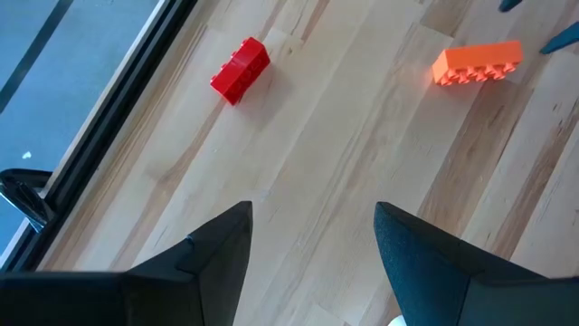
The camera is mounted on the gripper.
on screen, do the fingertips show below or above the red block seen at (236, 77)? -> below
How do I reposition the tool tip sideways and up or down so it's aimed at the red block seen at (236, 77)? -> left: 6.4 centimeters, up: 3.9 centimeters
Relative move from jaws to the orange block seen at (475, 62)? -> right: 15.0 centimeters, up: 5.3 centimeters, forward: 17.4 centimeters
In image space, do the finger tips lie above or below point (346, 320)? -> above
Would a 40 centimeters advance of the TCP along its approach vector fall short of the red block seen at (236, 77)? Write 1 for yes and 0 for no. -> 0
